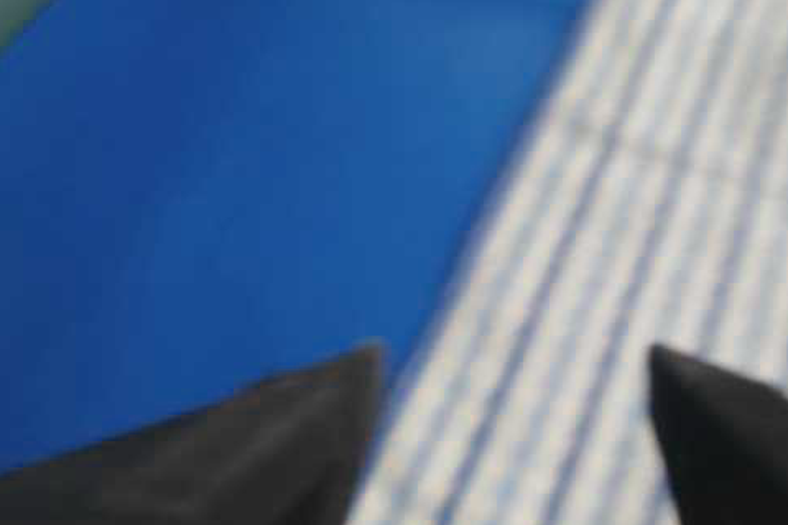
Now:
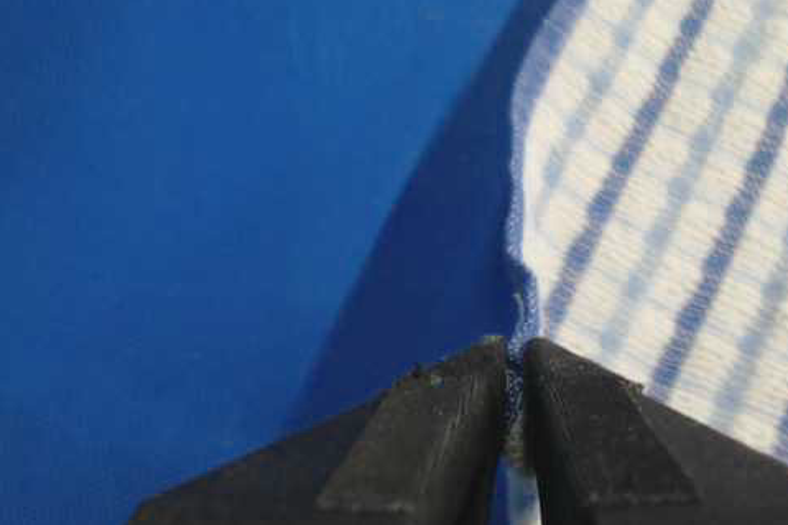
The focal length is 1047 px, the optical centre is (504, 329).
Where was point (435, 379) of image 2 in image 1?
on the gripper
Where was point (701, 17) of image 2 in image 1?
[561, 263]
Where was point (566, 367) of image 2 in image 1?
on the gripper
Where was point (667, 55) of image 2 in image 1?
[537, 290]
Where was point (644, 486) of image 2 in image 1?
on the gripper
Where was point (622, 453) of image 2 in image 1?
on the gripper
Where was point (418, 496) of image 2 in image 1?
on the gripper
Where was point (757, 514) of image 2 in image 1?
on the gripper
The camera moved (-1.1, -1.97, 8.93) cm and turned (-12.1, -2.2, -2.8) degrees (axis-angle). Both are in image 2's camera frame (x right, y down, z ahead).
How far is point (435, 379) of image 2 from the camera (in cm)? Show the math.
In image 1: it moves with the camera, so can't triangulate
Depth ~ 13.7 cm
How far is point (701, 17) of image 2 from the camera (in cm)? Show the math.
In image 1: (561, 263)
Lens distortion: small
Corrected for the turn = (561, 263) rotated by (12.1, 2.2, 2.8) degrees = (613, 38)
Shift in x = 613 - 701 = -88 px
Pixels from centre = 613 - 504 = 109 px
Depth = (focal length * move right - pixels from centre * move ahead) / shift = (1047 * (-1.1) - 109 * 8.93) / (-88) = (-1151.7 - 973.37) / (-88) = -2125.07 / (-88) = 24.1 cm
